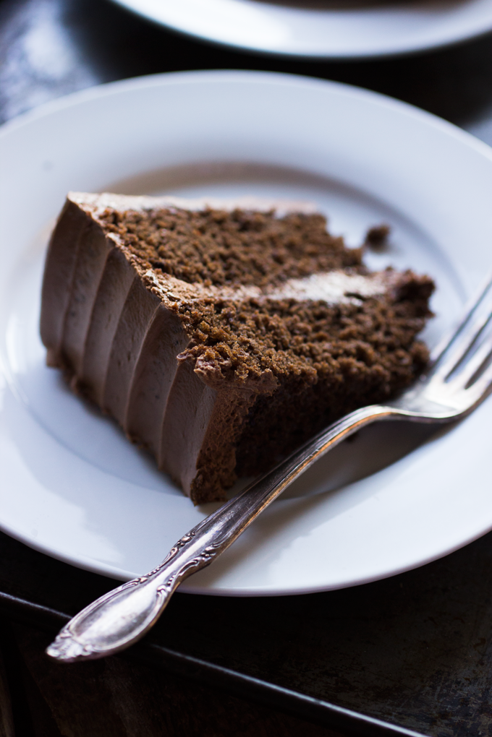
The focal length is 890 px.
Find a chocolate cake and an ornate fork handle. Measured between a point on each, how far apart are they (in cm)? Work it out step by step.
Chocolate cake: at (221, 329), depth ~ 26.0 cm
Ornate fork handle: at (194, 552), depth ~ 23.4 cm
Difference in the image plane ~ 6.0 cm
Depth difference = 26.0 - 23.4 = 2.6 cm
Straight-line distance = sqrt(difference in the image plane**2 + depth difference**2) = sqrt(6.0**2 + 2.6**2) = 6.5 cm
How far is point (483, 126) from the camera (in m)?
0.386
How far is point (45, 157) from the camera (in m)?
0.340
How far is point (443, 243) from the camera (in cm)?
33.6
